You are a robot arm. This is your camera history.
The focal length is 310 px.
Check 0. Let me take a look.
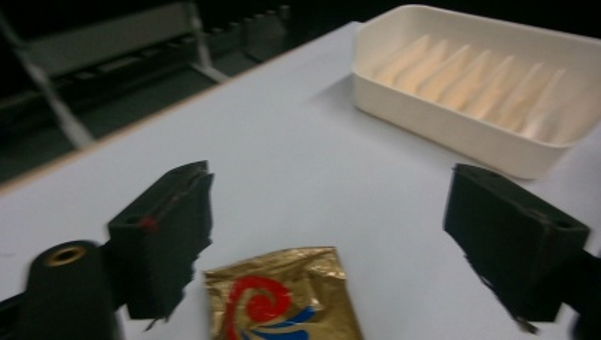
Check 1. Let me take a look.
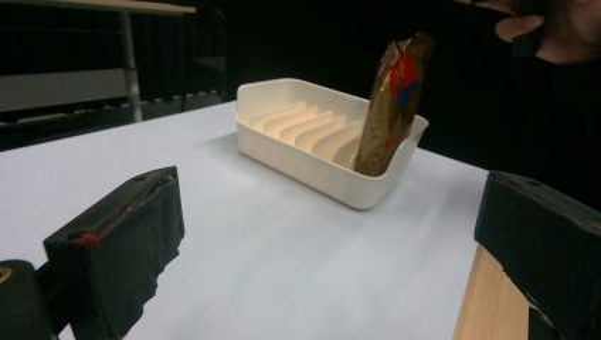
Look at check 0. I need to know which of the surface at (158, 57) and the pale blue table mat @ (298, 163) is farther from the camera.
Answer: surface at (158, 57)
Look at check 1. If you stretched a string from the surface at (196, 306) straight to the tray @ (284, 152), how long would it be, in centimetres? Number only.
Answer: 20.7
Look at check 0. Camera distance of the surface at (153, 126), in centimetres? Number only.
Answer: 37.4
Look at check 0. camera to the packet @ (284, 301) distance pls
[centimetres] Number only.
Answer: 19.5
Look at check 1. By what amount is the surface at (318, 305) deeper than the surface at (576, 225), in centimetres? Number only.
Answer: 17.8
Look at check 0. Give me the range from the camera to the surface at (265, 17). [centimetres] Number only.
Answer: 248.4
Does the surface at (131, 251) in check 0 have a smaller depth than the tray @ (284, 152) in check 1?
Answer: Yes
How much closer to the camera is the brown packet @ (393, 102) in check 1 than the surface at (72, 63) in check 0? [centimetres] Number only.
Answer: 106.3
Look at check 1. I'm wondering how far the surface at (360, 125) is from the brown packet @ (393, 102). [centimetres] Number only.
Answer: 13.1
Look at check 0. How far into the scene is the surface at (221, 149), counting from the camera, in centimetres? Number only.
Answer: 34.0
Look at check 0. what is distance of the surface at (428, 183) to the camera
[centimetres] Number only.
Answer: 29.4
